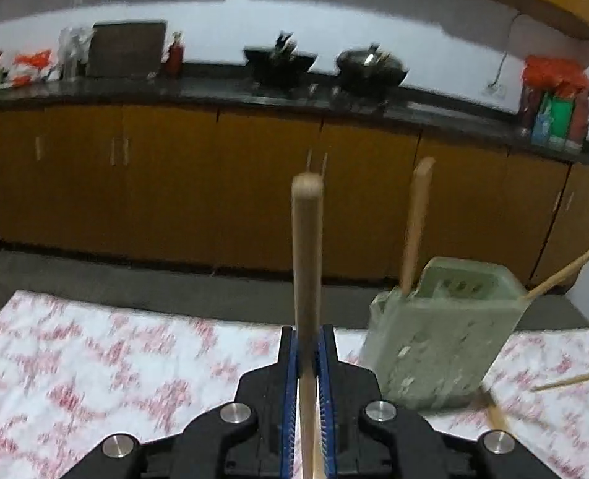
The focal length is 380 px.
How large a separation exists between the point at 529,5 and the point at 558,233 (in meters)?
1.20

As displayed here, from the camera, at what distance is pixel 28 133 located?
1.29 metres

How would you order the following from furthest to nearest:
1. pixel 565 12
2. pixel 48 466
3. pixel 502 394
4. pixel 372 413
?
pixel 565 12, pixel 502 394, pixel 48 466, pixel 372 413

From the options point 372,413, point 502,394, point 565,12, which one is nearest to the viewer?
point 372,413

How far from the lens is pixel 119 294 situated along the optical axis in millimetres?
1436

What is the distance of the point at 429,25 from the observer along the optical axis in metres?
1.67

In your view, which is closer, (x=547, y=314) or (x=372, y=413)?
(x=372, y=413)

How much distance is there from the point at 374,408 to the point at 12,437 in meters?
0.35

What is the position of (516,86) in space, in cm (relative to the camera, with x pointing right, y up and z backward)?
(126.7, 88.4, -179.5)

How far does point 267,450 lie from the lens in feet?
0.22

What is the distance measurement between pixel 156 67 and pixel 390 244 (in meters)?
1.41

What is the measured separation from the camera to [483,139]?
4.519ft

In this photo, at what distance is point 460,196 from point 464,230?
16.7cm

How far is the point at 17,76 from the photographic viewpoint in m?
1.50

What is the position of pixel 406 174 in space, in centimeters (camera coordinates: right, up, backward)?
(44.0, 25.7, -144.2)

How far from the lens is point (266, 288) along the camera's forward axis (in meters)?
1.62

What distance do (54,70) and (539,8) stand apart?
2571mm

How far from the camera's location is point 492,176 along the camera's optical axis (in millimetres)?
1448

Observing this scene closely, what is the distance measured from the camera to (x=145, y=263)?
5.417 ft

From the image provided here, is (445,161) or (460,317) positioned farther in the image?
(445,161)

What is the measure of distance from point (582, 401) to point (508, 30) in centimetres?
206.1

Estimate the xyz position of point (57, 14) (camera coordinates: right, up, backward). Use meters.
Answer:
(-1.326, 1.241, -1.538)
